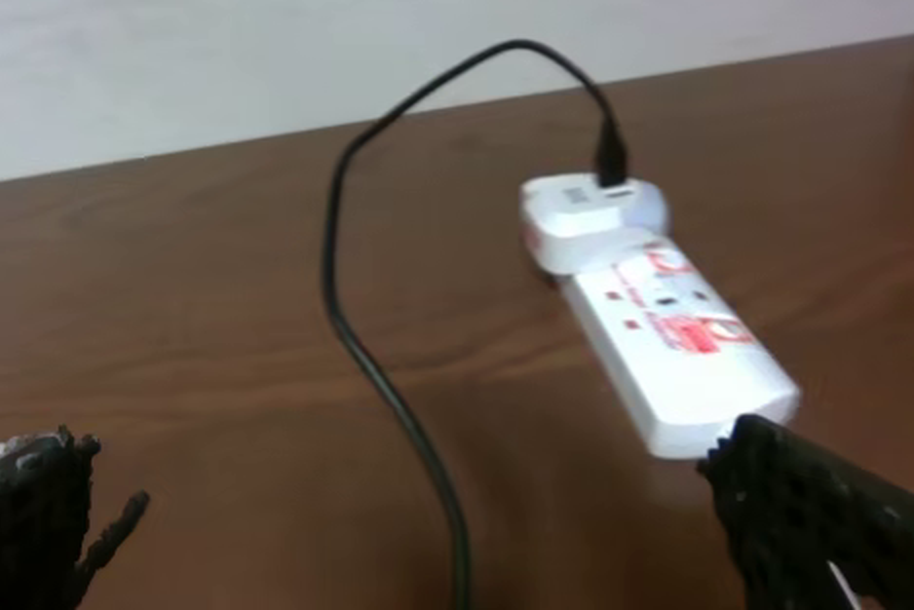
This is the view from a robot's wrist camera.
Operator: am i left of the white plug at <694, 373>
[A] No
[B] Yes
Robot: B
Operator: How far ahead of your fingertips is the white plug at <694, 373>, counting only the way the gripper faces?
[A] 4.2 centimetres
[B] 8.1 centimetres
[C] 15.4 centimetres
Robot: C
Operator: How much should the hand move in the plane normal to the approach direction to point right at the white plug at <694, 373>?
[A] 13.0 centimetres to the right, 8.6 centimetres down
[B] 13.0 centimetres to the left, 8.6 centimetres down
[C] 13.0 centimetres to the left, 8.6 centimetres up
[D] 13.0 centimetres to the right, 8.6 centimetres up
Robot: A
